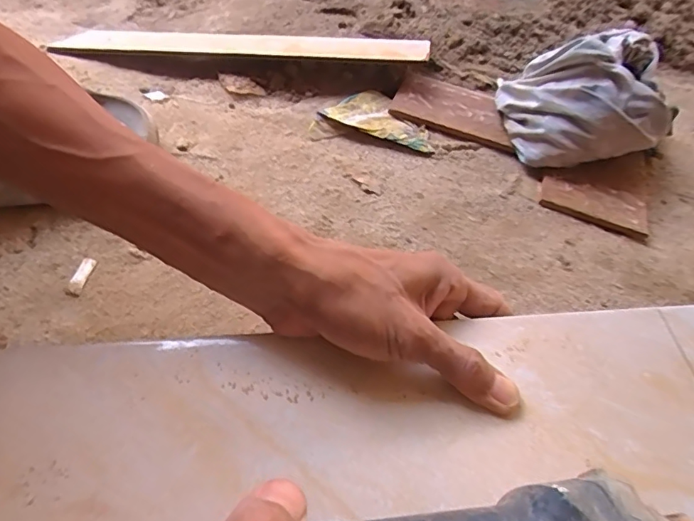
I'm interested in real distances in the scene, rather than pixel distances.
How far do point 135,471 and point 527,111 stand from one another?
1.642 feet

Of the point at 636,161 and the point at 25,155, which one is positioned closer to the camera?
the point at 25,155

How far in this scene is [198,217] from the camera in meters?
0.256

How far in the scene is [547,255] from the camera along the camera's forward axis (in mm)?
468

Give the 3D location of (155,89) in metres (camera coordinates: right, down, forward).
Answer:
(-0.241, -0.215, 0.616)

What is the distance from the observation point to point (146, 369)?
260mm

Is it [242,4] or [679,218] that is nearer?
[679,218]

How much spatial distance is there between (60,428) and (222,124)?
39.3cm

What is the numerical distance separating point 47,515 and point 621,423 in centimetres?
29.1

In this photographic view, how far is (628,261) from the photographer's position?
0.477 meters

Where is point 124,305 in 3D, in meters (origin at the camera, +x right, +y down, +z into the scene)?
(-0.181, 0.037, 0.398)

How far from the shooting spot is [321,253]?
25.3cm

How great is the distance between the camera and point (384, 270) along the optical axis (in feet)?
0.856

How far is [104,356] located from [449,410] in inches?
7.36

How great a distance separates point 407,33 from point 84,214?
0.548 m

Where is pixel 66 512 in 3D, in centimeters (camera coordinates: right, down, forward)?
(-12.6, 11.3, 22.0)

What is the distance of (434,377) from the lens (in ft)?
0.885

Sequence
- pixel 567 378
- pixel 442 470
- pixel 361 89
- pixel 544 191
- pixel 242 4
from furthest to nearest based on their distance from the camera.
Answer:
1. pixel 242 4
2. pixel 361 89
3. pixel 544 191
4. pixel 567 378
5. pixel 442 470

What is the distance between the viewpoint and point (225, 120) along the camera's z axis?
55.7 centimetres

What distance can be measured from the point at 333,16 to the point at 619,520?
0.755 meters

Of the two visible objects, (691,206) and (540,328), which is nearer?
(540,328)

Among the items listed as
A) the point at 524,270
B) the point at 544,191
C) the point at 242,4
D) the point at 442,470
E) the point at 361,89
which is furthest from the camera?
the point at 242,4

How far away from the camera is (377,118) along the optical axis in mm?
566
